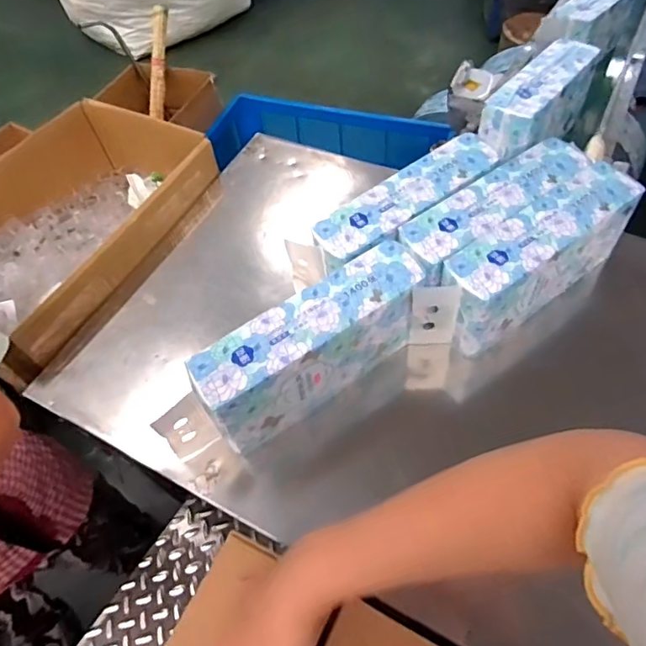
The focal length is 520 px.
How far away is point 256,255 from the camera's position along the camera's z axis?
1046 mm

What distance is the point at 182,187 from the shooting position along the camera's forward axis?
1.032m

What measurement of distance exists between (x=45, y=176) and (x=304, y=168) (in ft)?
2.003

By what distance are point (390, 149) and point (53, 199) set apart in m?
1.090

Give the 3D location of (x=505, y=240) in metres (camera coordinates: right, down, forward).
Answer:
(0.267, -0.123, 0.743)

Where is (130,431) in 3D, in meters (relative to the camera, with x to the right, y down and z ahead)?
(-0.288, 0.159, 0.802)

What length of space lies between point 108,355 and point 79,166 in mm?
603

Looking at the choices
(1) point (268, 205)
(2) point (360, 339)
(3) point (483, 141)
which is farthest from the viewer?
(1) point (268, 205)

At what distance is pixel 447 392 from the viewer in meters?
0.953

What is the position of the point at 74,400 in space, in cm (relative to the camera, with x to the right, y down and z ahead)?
(-39.3, 12.0, 84.1)

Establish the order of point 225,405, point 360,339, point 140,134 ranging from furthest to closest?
point 140,134
point 360,339
point 225,405

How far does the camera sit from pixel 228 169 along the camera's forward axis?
3.687 ft

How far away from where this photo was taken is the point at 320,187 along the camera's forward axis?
3.520 feet

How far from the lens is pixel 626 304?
33.35 inches

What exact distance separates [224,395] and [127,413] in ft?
0.819

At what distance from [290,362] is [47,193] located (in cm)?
87.2

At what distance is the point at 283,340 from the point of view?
2.239 ft

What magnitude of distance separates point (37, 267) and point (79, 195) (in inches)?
10.44

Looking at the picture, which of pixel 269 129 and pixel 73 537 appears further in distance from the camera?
pixel 269 129

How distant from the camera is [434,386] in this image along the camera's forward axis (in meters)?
0.941

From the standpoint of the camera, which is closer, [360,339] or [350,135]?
[360,339]

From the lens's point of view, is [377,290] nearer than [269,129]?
Yes

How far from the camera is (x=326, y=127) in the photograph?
1.814 metres
